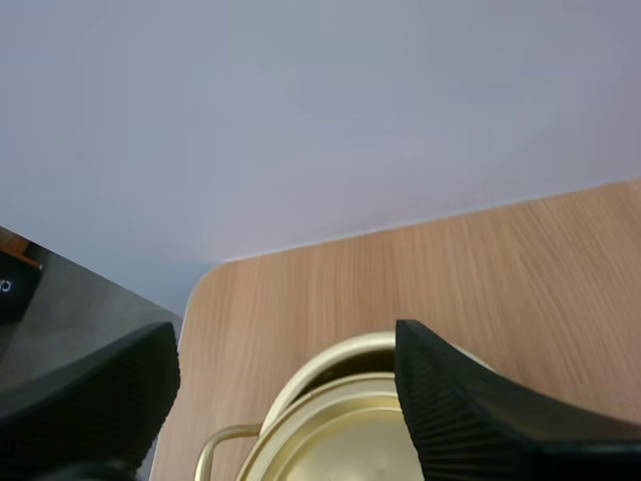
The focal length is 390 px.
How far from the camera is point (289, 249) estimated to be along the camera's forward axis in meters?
0.405

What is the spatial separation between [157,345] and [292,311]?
10.27 inches

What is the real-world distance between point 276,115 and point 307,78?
3.6 cm

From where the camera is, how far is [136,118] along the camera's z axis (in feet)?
0.856

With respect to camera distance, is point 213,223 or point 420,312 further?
point 213,223

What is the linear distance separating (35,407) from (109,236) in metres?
0.362

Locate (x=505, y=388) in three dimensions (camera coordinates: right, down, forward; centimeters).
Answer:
(3.3, 2.8, 7.3)

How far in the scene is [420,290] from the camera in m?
0.328

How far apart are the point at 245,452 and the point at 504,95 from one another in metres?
0.324

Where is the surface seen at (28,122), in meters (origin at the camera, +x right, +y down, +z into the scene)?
(-0.204, -0.080, 0.263)

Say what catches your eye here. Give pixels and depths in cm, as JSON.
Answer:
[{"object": "pot", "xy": [331, 363], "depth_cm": 24.7}, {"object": "lid", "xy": [341, 432], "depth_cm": 22.0}]

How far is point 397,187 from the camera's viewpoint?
32.5 centimetres

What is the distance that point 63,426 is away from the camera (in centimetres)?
7.0

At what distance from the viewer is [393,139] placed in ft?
0.919

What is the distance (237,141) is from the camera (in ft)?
0.920

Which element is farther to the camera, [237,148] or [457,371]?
[237,148]

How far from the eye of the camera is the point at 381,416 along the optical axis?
0.214 metres

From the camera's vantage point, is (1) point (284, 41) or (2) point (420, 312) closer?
(1) point (284, 41)
